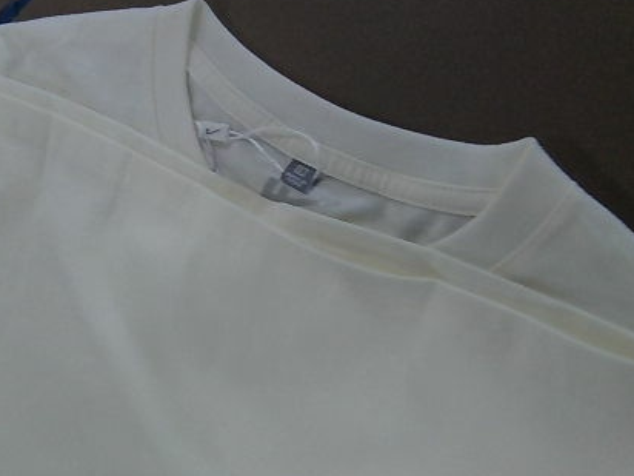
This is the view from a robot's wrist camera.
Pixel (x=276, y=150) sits 32 cm from the camera.
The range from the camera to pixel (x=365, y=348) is 30 cm.
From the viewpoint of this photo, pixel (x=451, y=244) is 29 cm away.
